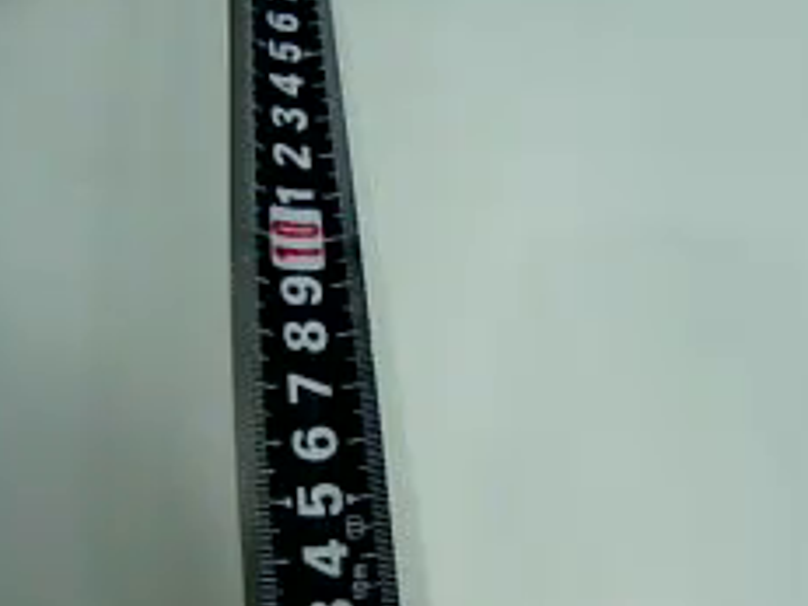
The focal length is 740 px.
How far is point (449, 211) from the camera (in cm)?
15.3
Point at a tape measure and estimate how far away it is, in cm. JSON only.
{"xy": [316, 488], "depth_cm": 12.4}
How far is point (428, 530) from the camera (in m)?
0.136
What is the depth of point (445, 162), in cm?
15.6
